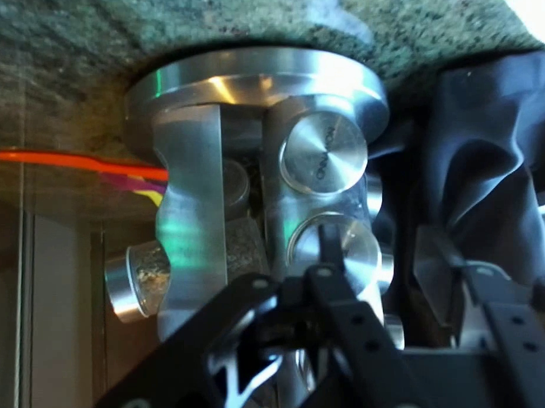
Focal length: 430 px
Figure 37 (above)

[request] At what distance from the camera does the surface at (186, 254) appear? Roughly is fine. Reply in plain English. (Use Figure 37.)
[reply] The depth of the surface at (186, 254) is 0.25 meters.
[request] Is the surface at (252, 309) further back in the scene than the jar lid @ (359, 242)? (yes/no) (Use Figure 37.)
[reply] No.
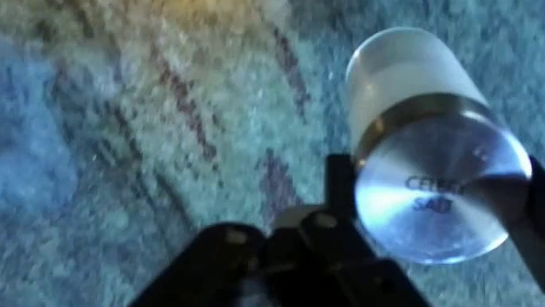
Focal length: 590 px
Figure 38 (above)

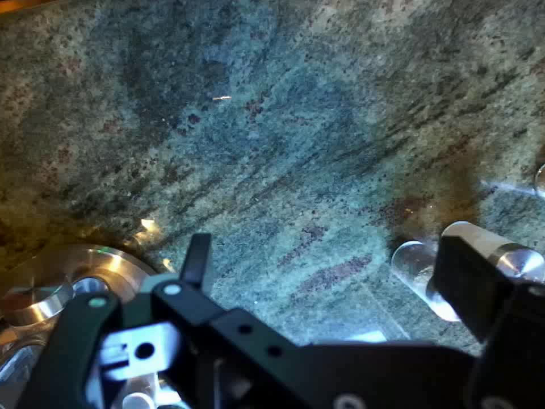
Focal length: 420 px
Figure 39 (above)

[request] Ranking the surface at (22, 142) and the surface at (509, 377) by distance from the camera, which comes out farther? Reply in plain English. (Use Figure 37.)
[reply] Of the surface at (22, 142) and the surface at (509, 377), the one with the larger depth is the surface at (22, 142).
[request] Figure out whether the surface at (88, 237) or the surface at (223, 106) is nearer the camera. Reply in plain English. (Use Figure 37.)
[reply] In the comparison between the surface at (223, 106) and the surface at (88, 237), the closer to the camera is the surface at (223, 106).
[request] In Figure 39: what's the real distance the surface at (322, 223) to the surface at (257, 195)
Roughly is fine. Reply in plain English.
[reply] As the crow flies, the surface at (322, 223) to the surface at (257, 195) is 0.07 meters.
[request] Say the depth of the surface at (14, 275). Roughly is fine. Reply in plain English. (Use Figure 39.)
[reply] From the lens, the surface at (14, 275) is about 0.38 meters away.
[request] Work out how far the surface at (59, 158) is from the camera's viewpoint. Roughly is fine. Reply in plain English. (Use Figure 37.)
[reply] Measured from the camera, the surface at (59, 158) is 0.40 meters away.
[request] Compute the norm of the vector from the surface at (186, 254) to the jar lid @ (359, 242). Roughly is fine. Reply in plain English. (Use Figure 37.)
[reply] The estimated distance from the jar lid @ (359, 242) to the surface at (186, 254) is 0.10 meters.
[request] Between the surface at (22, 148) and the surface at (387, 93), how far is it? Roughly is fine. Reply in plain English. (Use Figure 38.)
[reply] Going straight from the surface at (387, 93) to the surface at (22, 148) covers 0.24 meters.
